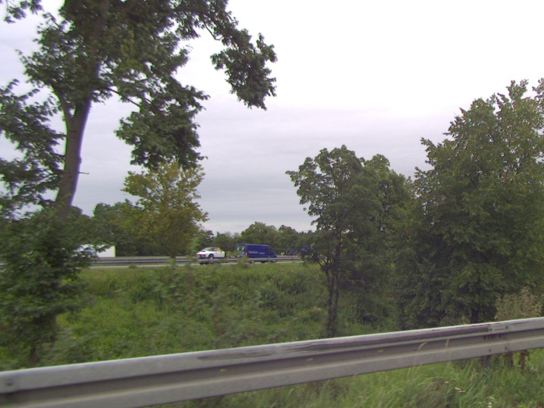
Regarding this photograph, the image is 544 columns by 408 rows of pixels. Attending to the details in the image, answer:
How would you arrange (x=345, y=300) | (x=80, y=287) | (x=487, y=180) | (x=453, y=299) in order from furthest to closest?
(x=345, y=300) > (x=453, y=299) > (x=487, y=180) > (x=80, y=287)

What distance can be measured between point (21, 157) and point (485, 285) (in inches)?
657

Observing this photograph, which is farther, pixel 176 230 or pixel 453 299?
pixel 176 230

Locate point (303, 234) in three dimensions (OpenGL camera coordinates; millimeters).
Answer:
(2251, -2017, -32367)

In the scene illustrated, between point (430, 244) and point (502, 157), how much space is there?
22.1ft

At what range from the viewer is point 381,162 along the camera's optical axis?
4525 cm

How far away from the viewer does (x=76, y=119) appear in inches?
385

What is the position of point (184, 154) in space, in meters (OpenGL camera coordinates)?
(-1.72, 0.94, -9.97)

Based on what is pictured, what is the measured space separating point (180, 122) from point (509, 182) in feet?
48.3

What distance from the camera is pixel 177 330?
32420mm

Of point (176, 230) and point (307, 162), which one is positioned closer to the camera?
point (307, 162)

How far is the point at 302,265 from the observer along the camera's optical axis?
170 ft

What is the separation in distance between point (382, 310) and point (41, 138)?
42219 mm

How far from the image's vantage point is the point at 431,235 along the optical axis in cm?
2099

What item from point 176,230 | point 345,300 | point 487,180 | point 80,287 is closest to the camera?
point 80,287

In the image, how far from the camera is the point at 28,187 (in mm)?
9529

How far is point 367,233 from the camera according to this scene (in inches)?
1410

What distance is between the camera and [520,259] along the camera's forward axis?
18219mm

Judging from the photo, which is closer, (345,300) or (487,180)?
(487,180)

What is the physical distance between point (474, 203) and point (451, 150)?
3.11 m

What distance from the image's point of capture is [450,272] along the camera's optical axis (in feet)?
63.4

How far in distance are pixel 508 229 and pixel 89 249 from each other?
16880 millimetres

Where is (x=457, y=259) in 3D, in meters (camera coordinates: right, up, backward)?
(8.11, -2.32, -19.38)
